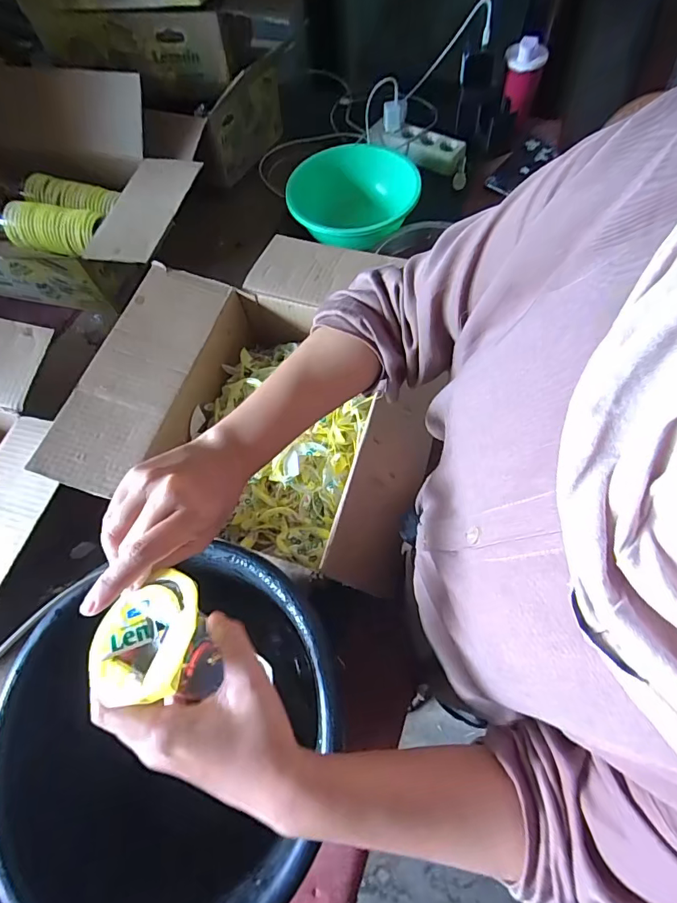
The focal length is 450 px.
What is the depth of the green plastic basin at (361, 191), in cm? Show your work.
Endpoints: (285, 195), (420, 195)
True size ≈ 24.5 cm
Apparent size = 420 - 285 = 135 px
Distance = focal length · true size / apparent size = 450 · 24.5 / 135 = 81.7 cm
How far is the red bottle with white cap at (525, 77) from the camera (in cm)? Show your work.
Endpoints: (536, 35), (510, 112)
True size ≈ 15.6 cm
Apparent size = √((536 - 510)² + (112 - 35)²) = 81 px
Distance = focal length · true size / apparent size = 450 · 15.6 / 81 = 86.7 cm
